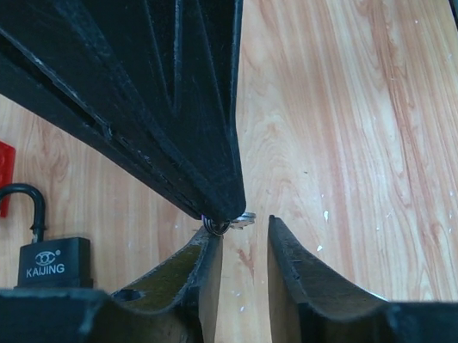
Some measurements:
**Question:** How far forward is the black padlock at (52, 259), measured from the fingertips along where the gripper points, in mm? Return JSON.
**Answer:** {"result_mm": 48}

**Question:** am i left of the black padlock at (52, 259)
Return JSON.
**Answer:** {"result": false}

